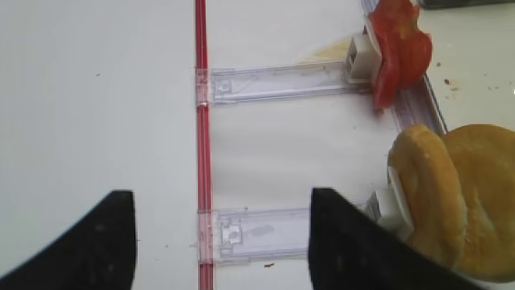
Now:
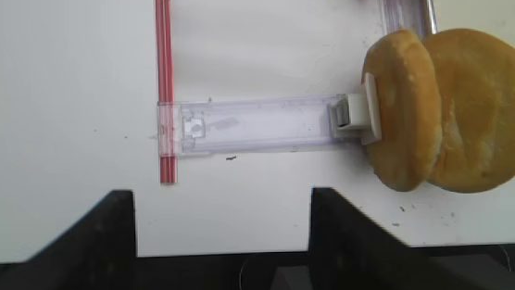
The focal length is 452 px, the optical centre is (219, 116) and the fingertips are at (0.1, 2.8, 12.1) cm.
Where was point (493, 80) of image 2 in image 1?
[506, 161]
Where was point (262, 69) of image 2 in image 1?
[293, 179]
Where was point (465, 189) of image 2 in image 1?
[508, 276]
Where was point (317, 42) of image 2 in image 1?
[342, 155]
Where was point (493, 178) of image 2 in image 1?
out of view
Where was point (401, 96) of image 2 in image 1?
[422, 178]
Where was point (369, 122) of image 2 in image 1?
[399, 212]
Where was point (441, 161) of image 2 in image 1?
[477, 248]
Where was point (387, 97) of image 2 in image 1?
[411, 185]
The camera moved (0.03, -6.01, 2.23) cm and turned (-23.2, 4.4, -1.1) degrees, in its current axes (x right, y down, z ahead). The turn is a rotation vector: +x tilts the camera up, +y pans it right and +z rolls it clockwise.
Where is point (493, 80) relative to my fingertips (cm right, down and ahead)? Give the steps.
Same point in image 1: (506, 161)
Lens distortion: small
Corrected for the turn = (506, 161) rotated by (23.2, -4.4, 1.1) degrees = (470, -19)
Disparity in y = -19 - 80 = -99 px
Pixels from centre = -19 - 116 = -135 px
Depth = (focal length * move down - pixels from centre * move ahead) / disparity = (452 * (-6.01) - (-135) * 2.23) / (-99) = (-2716.52 - (-301.05)) / (-99) = -2415.47 / (-99) = 24.4 cm
Right of the camera: about 14.6 cm
Down from the camera: about -1.9 cm
From the fingertips = (right, down, depth) - fingertips = (14.6, -1.9, 24.4) - (0.1, 2.8, 12.1) = (14.5, -4.7, 12.3) cm
Between the fingers? no
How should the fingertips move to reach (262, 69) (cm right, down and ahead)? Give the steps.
Same point in image 1: (293, 179)
Lens distortion: small
Corrected for the turn = (293, 179) rotated by (23.2, -4.4, 1.1) degrees = (259, -6)
Disparity in y = -6 - 69 = -75 px
Pixels from centre = -6 - 116 = -122 px
Depth = (focal length * move down - pixels from centre * move ahead) / disparity = (452 * (-6.01) - (-122) * 2.23) / (-75) = (-2716.52 - (-272.06)) / (-75) = -2444.46 / (-75) = 32.6 cm
Right of the camera = (x - centre x) * depth / focal length = (262 - 219) * 32.6 / 452 = 3.1 cm
Down from the camera = (y - centre y) * depth / focal length = (69 - 116) * 32.6 / 452 = -3.4 cm
From the fingertips = (right, down, depth) - fingertips = (3.1, -3.4, 32.6) - (0.1, 2.8, 12.1) = (3.0, -6.2, 20.5) cm
Between the fingers? no
